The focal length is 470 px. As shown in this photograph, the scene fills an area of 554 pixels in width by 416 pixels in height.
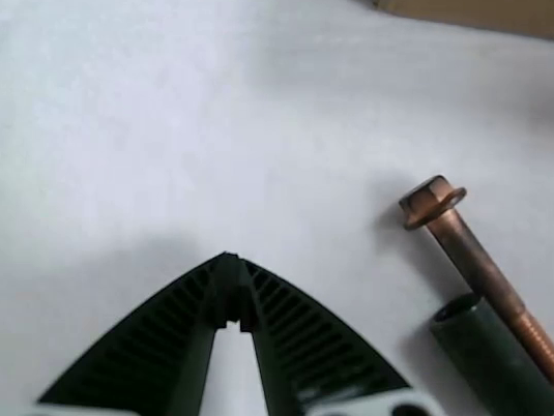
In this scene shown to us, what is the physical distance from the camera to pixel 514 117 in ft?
0.549

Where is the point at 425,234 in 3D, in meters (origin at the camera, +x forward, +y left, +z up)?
(0.155, -0.048, -0.009)

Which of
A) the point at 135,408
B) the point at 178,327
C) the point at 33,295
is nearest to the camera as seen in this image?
the point at 135,408

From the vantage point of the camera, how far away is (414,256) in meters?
0.152

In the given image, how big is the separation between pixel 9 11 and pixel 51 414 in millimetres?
150

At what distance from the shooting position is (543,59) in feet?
0.572

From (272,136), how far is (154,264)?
2.27 inches

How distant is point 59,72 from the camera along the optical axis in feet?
0.524

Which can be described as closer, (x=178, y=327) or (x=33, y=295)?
(x=178, y=327)

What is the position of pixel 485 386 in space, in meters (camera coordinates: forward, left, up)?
(0.134, -0.058, -0.050)

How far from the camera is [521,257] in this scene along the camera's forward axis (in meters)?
0.155

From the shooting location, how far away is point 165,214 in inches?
5.88

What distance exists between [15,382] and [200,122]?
0.097 metres

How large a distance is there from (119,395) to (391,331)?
8.9cm

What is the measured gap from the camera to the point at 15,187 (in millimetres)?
148

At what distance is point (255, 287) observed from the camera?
0.398 ft

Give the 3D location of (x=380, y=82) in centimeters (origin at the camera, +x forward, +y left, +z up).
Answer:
(16.7, -3.7, 4.5)

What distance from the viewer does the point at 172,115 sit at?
0.520 ft

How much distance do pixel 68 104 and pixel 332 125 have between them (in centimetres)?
9.0

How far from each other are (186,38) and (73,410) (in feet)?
0.429

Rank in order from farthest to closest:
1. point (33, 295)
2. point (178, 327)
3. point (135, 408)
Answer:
point (33, 295)
point (178, 327)
point (135, 408)

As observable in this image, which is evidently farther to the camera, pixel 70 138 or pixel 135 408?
pixel 70 138
